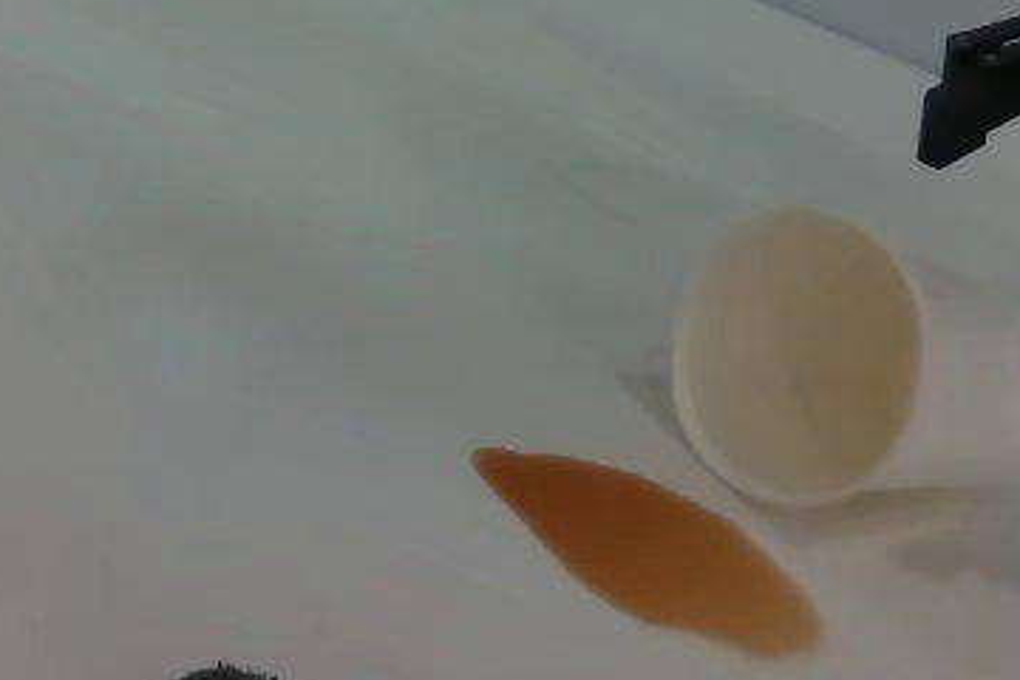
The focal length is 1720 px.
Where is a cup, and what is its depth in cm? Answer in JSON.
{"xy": [842, 369], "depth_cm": 43.6}
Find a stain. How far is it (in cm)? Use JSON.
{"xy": [636, 539], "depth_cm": 38.5}
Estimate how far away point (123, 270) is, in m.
0.42
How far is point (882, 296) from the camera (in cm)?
43.1
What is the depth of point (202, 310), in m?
0.42
